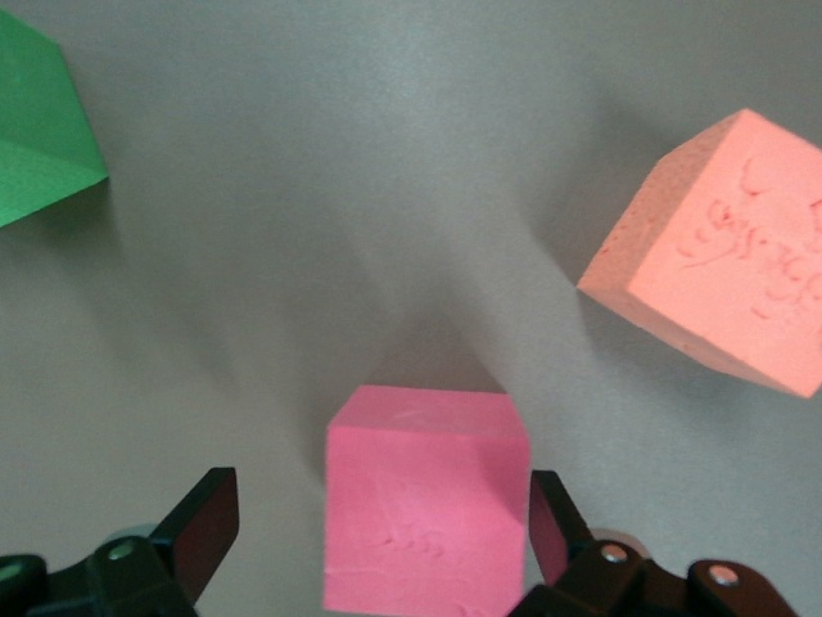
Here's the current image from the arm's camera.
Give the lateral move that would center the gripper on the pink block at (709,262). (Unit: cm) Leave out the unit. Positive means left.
-9.4
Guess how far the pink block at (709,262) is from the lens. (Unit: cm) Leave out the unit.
14.0
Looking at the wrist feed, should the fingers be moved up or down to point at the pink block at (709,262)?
up
